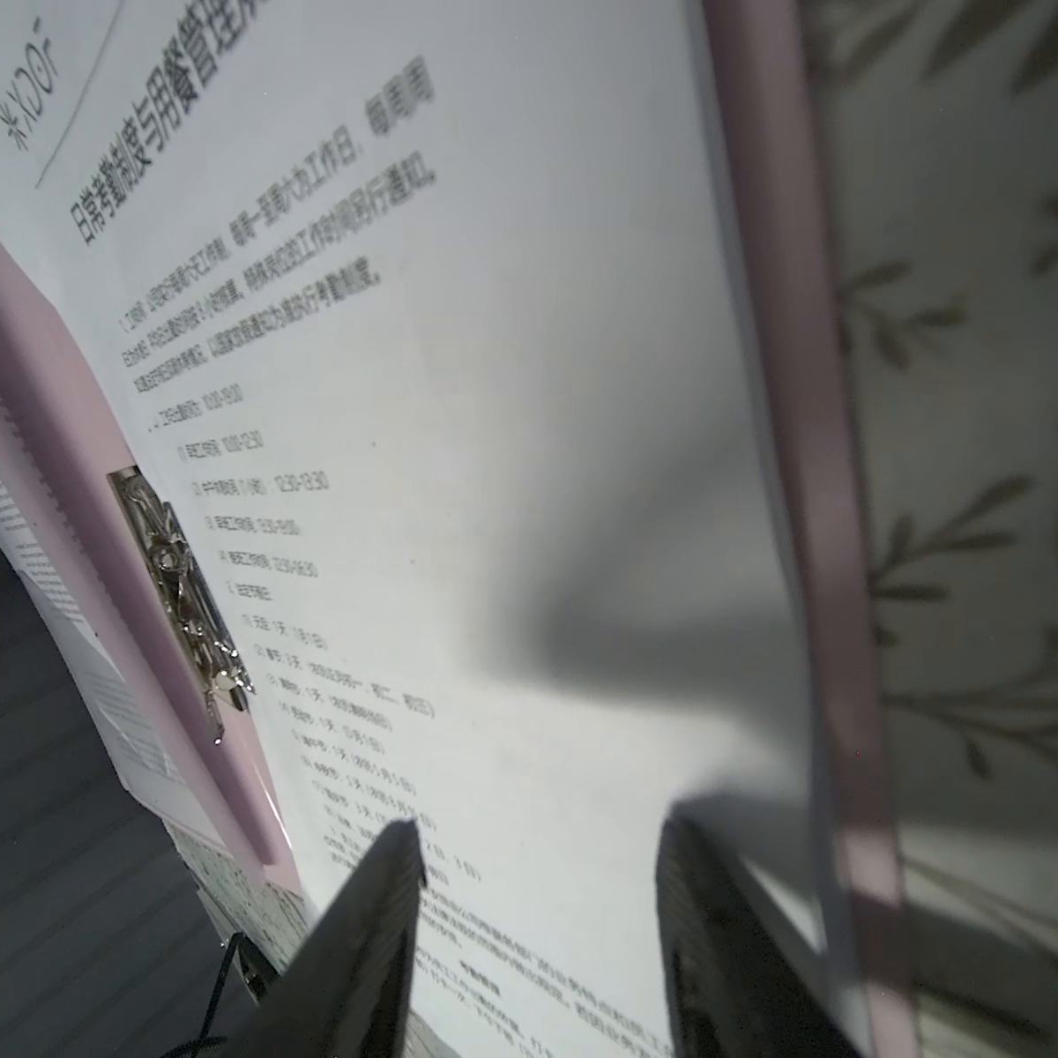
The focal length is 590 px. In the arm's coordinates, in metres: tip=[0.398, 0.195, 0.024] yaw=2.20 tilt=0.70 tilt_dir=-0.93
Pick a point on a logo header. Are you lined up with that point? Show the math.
Logo header: at (40, 85)
Spot straight below the gripper: (584, 796)
Gap right in the image ≈ -0.136 m
Gap up in the image ≈ 0.106 m
Image right, in the arm's axes = (cos(yaw), sin(yaw)) = (cos(2.20), sin(2.20)) = (-0.589, 0.808)
Image up, in the arm's axes = (-sin(yaw), cos(yaw)) = (-0.808, -0.589)
Move = gap right × image right + gap up × image up = -0.136 × (-0.589, 0.808) + 0.106 × (-0.808, -0.589) = (-0.006, -0.172) m
Goal = tip + move = (0.398, 0.195) + (-0.006, -0.172) = (0.392, 0.023) m
Distance to move = √((-0.006)² + (-0.172)²) = 0.172 m
Lined up (within 0.02 m)? 0.172 ≥ 0.02, so no
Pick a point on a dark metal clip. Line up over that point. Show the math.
Dark metal clip: at (174, 569)
Spot straight below the gripper: (584, 796)
Gap right in the image ≈ -0.167 m
Gap up in the image ≈ -0.021 m (as if seen from straight overhead; perspective puts the point's pixel above the landing spot)
Image right, in the arm's axes = (cos(yaw), sin(yaw)) = (cos(2.20), sin(2.20)) = (-0.589, 0.808)
Image up, in the arm's axes = (-sin(yaw), cos(yaw)) = (-0.808, -0.589)
Move = gap right × image right + gap up × image up = -0.167 × (-0.589, 0.808) + (-0.021) × (-0.808, -0.589) = (0.115, -0.123) m
Goal = tip + move = (0.398, 0.195) + (0.115, -0.123) = (0.513, 0.072) m
Distance to move = √(0.115² + (-0.123)²) = 0.168 m
Already lined up (within 0.02 m)? 0.168 ≥ 0.02, so no
